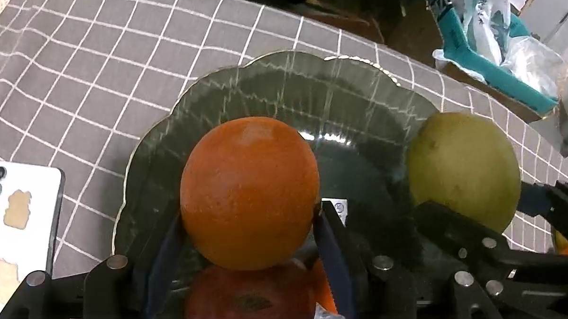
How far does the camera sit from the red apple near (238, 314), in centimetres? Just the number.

11.3

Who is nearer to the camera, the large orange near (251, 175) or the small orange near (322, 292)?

large orange

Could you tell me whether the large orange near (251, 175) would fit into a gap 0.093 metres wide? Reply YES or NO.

YES

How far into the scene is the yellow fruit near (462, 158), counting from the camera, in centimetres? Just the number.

10.9

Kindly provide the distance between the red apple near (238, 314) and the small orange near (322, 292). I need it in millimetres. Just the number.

56

